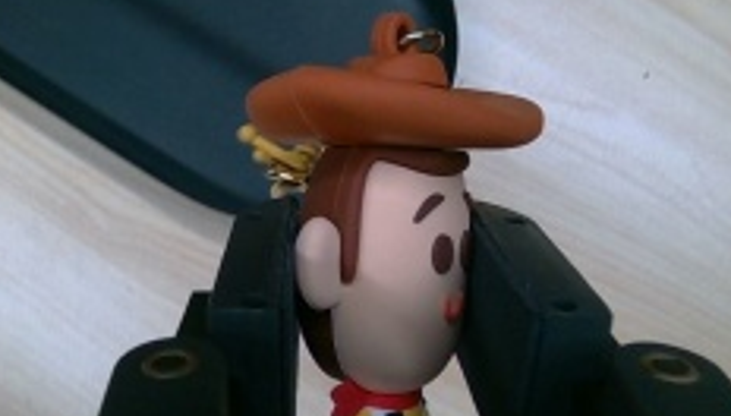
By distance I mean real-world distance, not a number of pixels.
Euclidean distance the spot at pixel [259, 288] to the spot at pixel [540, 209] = 26.1 cm
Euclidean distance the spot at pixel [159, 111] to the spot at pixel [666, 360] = 27.9 cm
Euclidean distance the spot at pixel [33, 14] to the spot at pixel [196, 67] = 8.2 cm
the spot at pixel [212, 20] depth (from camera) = 31.6 cm
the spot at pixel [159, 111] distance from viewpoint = 31.5 cm
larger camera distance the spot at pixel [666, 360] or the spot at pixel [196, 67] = the spot at pixel [196, 67]
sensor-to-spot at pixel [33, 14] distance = 31.4 cm
